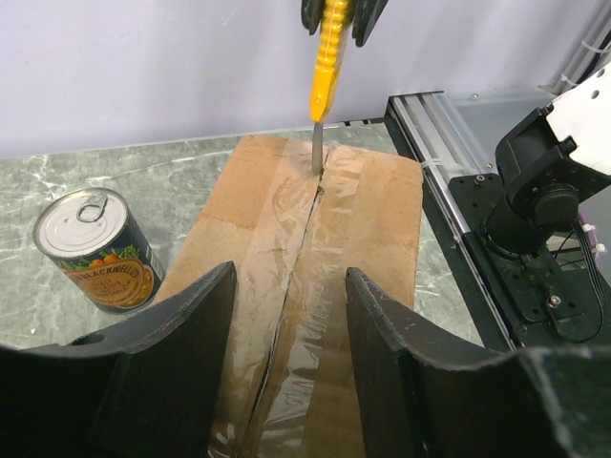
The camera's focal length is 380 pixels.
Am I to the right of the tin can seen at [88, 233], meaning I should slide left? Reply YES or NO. YES.
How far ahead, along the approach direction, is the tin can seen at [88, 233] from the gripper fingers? 108 mm.
